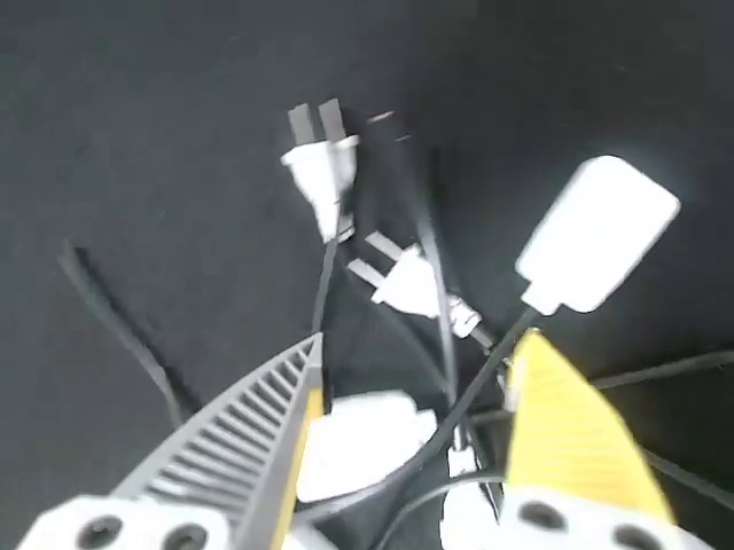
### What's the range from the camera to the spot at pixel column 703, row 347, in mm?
193 mm

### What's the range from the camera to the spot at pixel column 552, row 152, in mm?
194 mm

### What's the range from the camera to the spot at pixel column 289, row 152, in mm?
197 mm

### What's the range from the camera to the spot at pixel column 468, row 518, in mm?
195 mm

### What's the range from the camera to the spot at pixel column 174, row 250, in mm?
214 mm

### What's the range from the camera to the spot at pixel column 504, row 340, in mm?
199 mm

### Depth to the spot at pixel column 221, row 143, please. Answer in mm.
208 mm

